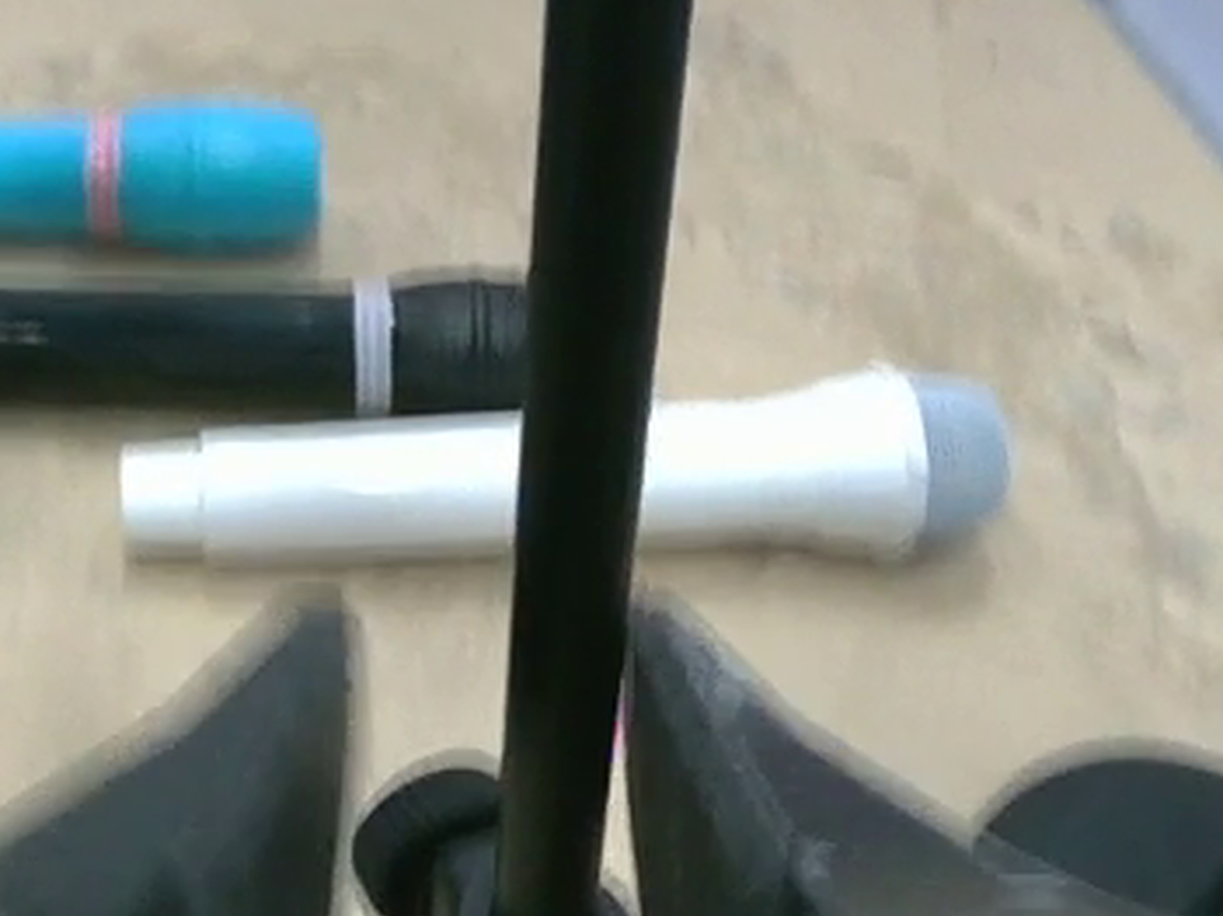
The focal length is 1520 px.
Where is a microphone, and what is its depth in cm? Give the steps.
Location: (371, 346)
Opposite edges: (133, 289), (135, 400)
Size in pixels = sqrt((135 - 133)**2 + (400 - 289)**2) = 111 px
Real size ~ 3.1 cm
Distance = focal length * real size / size in pixels = 1520 * 3.1 / 111 = 42.5 cm
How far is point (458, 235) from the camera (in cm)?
50.3
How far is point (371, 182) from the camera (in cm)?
51.9
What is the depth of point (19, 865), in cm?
8.0
